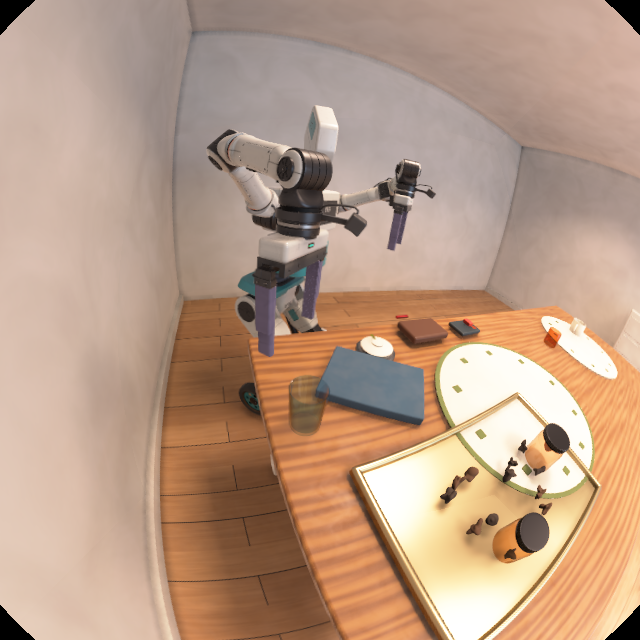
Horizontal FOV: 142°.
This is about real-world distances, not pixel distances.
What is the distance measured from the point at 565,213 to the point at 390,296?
9.893 feet

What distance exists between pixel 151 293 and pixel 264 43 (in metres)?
2.324

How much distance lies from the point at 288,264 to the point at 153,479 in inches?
46.22

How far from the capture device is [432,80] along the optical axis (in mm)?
1751

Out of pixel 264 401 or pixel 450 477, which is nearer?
pixel 450 477

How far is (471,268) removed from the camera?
11.592ft

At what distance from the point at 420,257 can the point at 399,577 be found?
10.809 feet

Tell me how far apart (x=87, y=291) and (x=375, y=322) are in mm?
2258

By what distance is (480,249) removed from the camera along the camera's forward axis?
3393mm

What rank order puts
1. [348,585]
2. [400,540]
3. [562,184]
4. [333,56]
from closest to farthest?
[348,585] → [400,540] → [333,56] → [562,184]

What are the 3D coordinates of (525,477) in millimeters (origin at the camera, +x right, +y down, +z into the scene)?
(469, 359, 377)

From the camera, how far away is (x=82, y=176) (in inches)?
18.66

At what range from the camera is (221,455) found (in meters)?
1.109

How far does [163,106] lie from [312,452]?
2.070 metres

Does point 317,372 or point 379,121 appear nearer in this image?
point 317,372

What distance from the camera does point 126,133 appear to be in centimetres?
70.2

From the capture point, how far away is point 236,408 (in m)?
1.388

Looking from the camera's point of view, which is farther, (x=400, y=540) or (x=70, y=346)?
(x=70, y=346)

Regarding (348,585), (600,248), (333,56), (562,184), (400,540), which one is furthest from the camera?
(562,184)

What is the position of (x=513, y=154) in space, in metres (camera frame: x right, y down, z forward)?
(3.024, -2.586, 2.633)

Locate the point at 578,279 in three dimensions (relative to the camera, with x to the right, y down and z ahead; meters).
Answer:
(3.568, -0.559, 2.250)

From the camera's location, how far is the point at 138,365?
105.9 cm

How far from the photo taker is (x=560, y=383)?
673 millimetres
